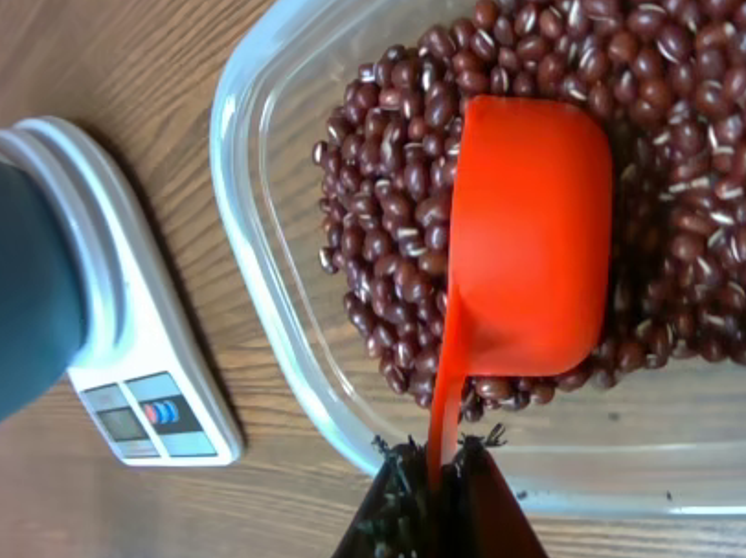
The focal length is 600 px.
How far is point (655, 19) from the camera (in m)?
0.115
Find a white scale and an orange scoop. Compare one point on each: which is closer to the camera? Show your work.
White scale: at (140, 375), depth ≈ 33.9 cm
Orange scoop: at (531, 188), depth ≈ 10.7 cm
Comparison: 10.7 < 33.9
Closer: orange scoop
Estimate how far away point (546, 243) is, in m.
0.105
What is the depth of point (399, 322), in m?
0.155
